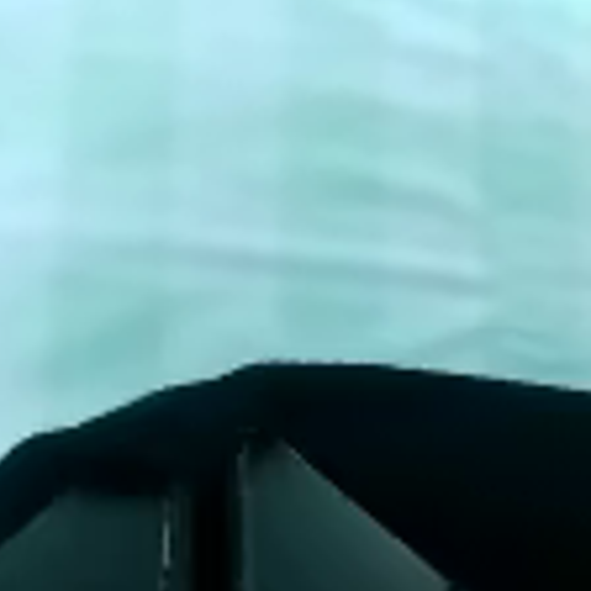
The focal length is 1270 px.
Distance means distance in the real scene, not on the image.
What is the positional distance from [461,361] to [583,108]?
11.6 centimetres

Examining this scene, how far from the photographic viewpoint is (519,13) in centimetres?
49.4

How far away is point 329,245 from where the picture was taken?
446 mm

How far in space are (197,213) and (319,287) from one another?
4.9cm

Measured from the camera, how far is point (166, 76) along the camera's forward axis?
1.447 ft

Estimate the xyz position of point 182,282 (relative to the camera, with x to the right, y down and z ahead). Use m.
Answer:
(-0.038, -0.004, 0.426)

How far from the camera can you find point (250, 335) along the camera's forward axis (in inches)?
16.90

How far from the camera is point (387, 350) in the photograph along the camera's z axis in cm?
44.4

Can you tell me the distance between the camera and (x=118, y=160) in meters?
0.43

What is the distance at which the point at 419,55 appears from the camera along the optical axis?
0.47 metres

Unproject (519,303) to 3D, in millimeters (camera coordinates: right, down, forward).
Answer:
(81, 3, 465)

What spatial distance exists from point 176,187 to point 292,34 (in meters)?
0.08

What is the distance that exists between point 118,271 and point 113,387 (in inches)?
1.54

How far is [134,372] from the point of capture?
1.357ft

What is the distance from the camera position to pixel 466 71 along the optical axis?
480 millimetres

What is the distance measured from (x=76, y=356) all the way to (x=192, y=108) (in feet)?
0.32

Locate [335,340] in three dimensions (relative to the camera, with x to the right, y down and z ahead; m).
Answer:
(0.014, 0.015, 0.439)

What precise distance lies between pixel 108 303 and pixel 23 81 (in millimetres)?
81
